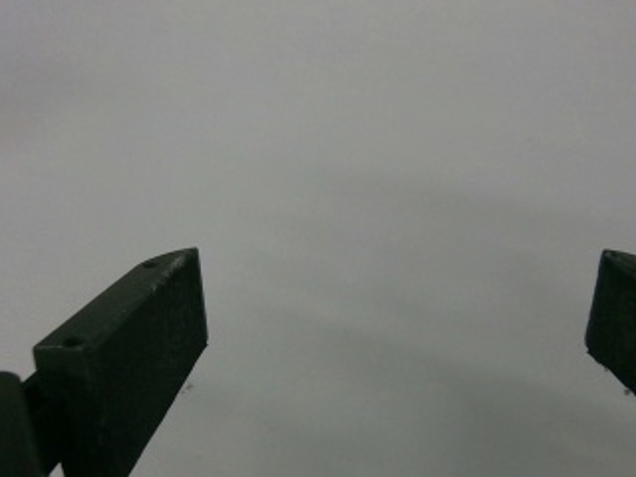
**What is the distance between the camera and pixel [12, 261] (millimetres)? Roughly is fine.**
165 mm

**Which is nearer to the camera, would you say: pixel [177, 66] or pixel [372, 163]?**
pixel [372, 163]

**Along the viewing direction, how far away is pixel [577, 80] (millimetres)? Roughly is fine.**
206 mm

